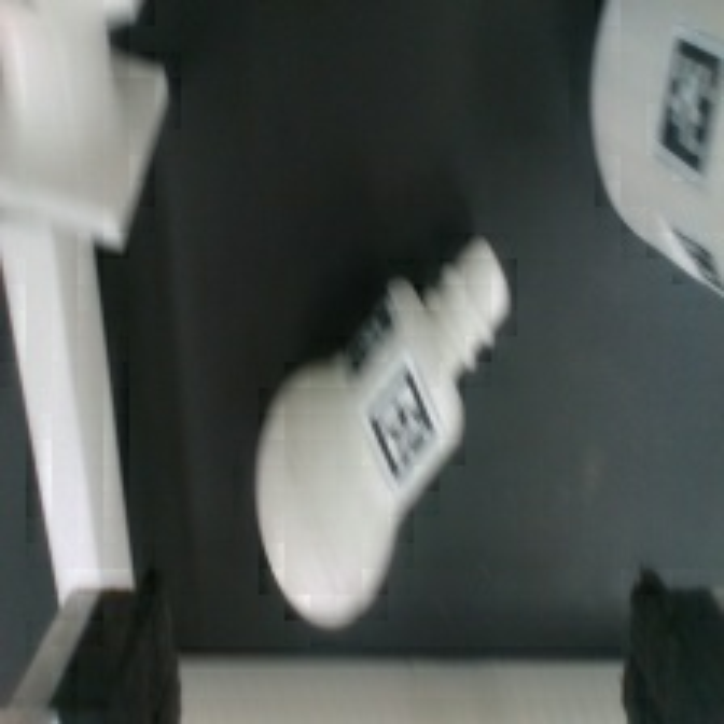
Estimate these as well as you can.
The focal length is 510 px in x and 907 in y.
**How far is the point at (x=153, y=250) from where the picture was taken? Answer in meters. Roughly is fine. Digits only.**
0.23

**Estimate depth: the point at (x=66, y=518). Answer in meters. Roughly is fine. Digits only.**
0.24

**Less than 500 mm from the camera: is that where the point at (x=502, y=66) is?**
Yes.

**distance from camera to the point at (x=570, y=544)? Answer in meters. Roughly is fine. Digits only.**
0.29

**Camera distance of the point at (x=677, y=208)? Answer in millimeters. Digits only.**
180

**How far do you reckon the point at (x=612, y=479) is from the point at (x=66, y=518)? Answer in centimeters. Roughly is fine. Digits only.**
27

